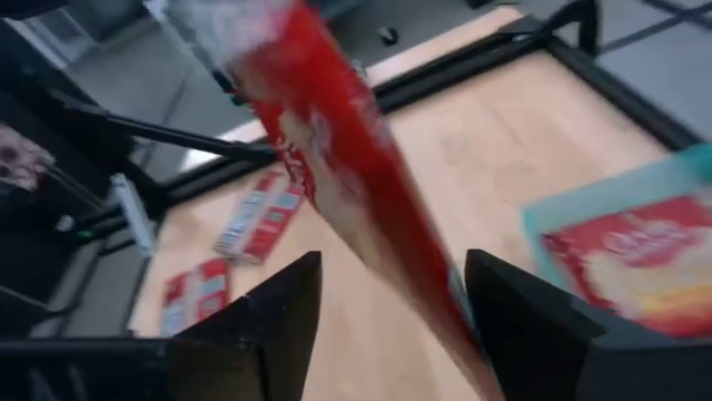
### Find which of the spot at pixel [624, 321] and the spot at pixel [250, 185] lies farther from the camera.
The spot at pixel [250, 185]

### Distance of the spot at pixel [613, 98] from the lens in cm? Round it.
43 centimetres

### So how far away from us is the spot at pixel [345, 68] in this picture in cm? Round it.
7 centimetres

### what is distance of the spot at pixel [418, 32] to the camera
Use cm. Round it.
256 centimetres

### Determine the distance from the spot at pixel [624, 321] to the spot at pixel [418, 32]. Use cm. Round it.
282 centimetres

